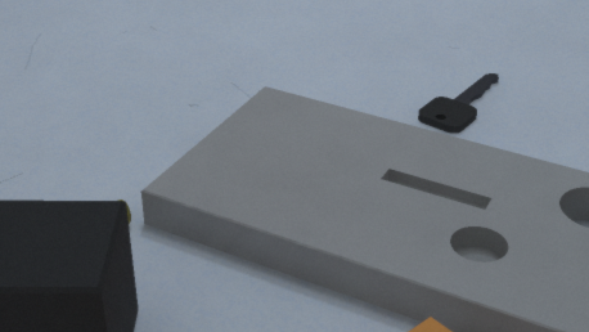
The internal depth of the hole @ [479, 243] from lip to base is 8 mm.
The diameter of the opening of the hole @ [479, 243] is 17 mm.
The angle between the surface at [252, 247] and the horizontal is 90 deg.
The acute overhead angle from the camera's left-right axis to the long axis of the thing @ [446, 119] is 52 deg.
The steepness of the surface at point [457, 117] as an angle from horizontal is 1 deg.
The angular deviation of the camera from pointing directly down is 57 deg.
